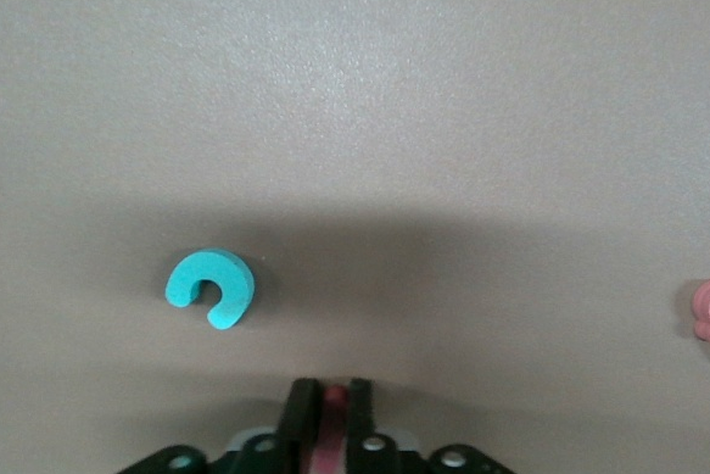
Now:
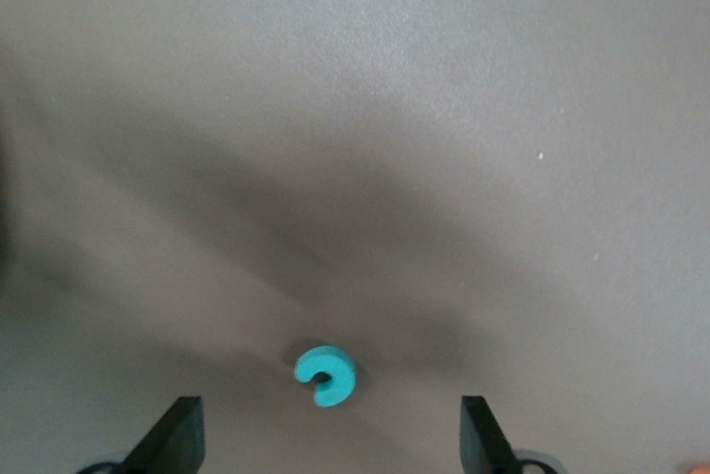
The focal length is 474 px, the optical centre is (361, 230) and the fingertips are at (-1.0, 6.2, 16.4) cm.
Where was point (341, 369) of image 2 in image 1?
[233, 272]
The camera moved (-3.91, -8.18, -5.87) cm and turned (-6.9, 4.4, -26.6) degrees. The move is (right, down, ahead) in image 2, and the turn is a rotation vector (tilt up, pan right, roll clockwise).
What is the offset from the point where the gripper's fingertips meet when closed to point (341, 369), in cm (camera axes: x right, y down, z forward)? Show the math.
In image 1: (233, 272)
Lens distortion: small
Corrected for the turn = (233, 272) rotated by (6.9, -4.4, 26.6) degrees = (201, 145)
Disparity in y = 145 - 369 = -224 px
Pixels from centre = 145 - 230 = -85 px
Depth = (focal length * move down - pixels from centre * move ahead) / disparity = (474 * (-8.18) - (-85) * (-5.87)) / (-224) = (-3877.32 - 498.95) / (-224) = -4376.27 / (-224) = 19.5 cm
Right of the camera = (x - centre x) * depth / focal length = (341 - 361) * 19.5 / 474 = -0.8 cm
Down from the camera = (y - centre y) * depth / focal length = (369 - 230) * 19.5 / 474 = 5.7 cm
Offset = (right, down, depth) - fingertips = (-0.8, 5.7, 19.5) - (-1.0, 6.2, 16.4) = (0.2, -0.5, 3.1) cm
Between the fingers? no
